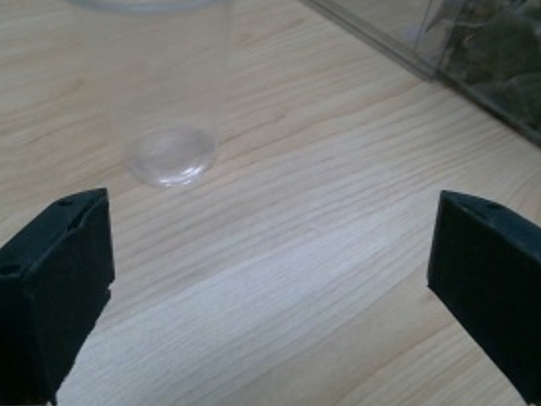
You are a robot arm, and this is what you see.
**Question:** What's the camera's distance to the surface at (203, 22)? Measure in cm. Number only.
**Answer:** 14.8

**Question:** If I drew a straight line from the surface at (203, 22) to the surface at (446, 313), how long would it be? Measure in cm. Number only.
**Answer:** 14.5

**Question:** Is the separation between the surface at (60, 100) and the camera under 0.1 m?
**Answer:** No.

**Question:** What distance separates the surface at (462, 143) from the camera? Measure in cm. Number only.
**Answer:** 25.0

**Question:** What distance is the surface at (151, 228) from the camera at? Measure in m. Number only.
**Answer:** 0.191

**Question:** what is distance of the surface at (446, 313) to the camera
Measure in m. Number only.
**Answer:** 0.178

